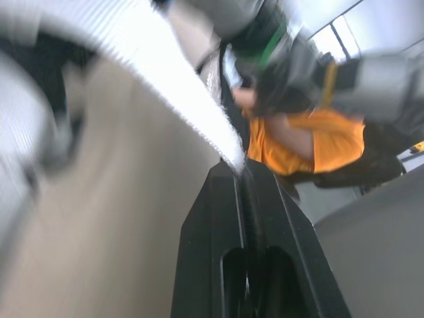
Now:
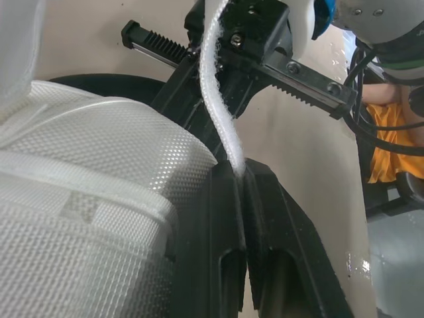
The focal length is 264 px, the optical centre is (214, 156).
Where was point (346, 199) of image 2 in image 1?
[197, 171]
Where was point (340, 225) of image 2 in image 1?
[188, 192]
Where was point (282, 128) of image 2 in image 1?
[139, 103]
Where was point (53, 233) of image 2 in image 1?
out of view
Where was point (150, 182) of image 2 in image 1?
out of view
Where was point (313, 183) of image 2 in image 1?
[165, 154]
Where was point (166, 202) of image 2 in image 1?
out of view
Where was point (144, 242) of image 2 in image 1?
out of view
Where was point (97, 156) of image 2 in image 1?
out of view
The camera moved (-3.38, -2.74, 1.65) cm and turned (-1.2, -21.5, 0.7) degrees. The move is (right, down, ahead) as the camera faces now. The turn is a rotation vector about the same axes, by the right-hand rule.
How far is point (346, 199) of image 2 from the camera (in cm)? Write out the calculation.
Same point in image 1: (197, 171)
Lens distortion: small
Corrected for the turn = (197, 171) rotated by (1.2, 21.5, -0.7) degrees = (299, 166)
Shift in x = 299 − 346 = -47 px
Pixels from centre = 299 − 214 = 85 px
Depth = (focal length × move right − pixels from centre × move ahead) ÷ shift = (264 × (-3.38) − 85 × 1.65) ÷ (-47) = (-892.32 − 140.25) ÷ (-47) = -1032.57 ÷ (-47) = 22.0 cm
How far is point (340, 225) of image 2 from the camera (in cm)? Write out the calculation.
Same point in image 1: (188, 192)
Lens distortion: small
Corrected for the turn = (188, 192) rotated by (1.2, 21.5, -0.7) degrees = (289, 187)
Shift in x = 289 − 340 = -51 px
Pixels from centre = 289 − 214 = 75 px
Depth = (focal length × move right − pixels from centre × move ahead) ÷ shift = (264 × (-3.38) − 75 × 1.65) ÷ (-51) = (-892.32 − 123.75) ÷ (-51) = -1016.07 ÷ (-51) = 19.9 cm
